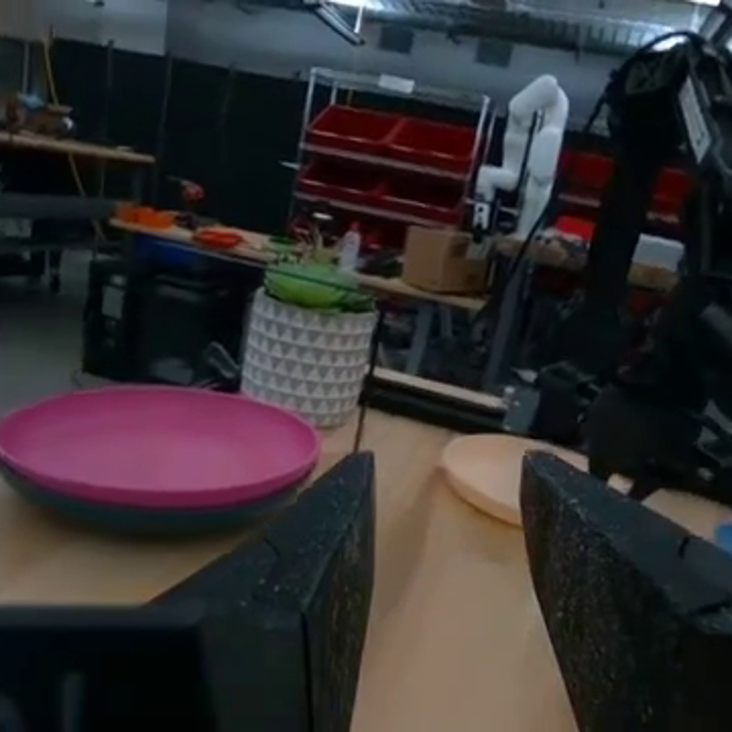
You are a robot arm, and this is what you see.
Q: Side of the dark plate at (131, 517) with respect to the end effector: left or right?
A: left
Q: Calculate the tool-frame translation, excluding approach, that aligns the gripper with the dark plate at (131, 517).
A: 15.6 centimeters to the left and 14.0 centimeters down
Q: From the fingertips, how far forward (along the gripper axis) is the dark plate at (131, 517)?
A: 21.1 centimeters
